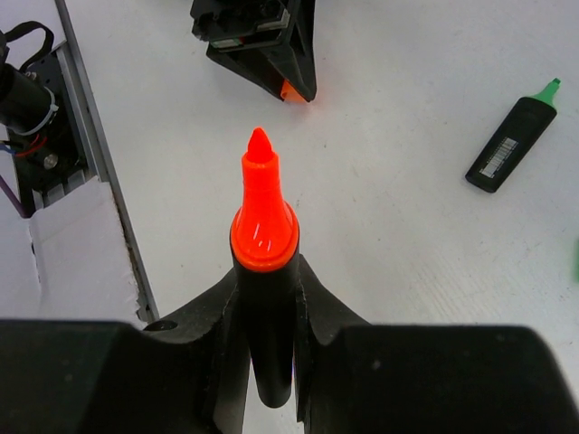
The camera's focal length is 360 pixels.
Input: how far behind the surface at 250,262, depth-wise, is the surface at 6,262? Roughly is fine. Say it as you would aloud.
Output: Thirty-one centimetres.
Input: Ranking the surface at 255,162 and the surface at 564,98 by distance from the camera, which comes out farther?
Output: The surface at 564,98.
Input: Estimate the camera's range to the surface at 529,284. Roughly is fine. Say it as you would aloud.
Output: Twenty-four centimetres.
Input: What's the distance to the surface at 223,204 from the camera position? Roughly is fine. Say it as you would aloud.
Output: Thirty-three centimetres.
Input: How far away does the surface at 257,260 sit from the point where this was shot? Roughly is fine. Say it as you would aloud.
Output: Eight centimetres.
